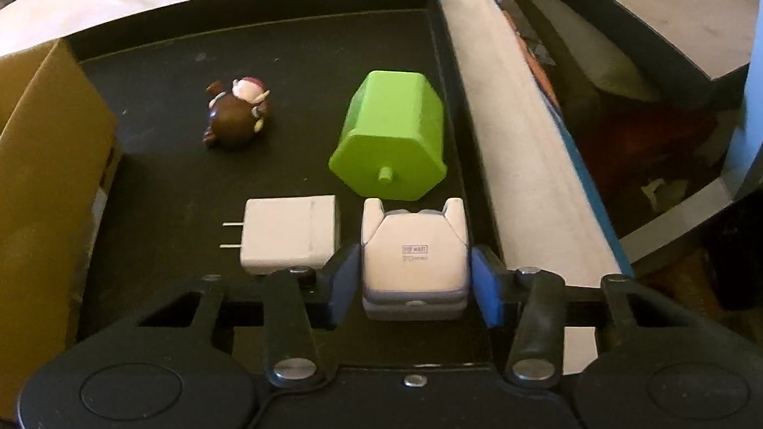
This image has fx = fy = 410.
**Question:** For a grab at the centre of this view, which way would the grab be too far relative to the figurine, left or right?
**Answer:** right

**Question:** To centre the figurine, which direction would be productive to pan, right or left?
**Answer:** left

